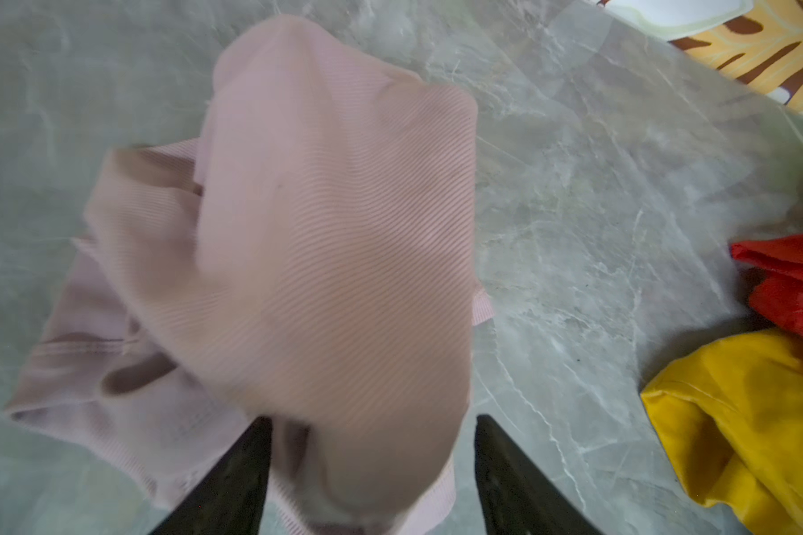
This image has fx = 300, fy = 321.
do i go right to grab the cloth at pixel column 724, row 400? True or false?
true
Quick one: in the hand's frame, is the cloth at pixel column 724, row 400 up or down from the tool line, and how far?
5.7 cm down
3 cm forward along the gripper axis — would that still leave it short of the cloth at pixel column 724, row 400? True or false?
true
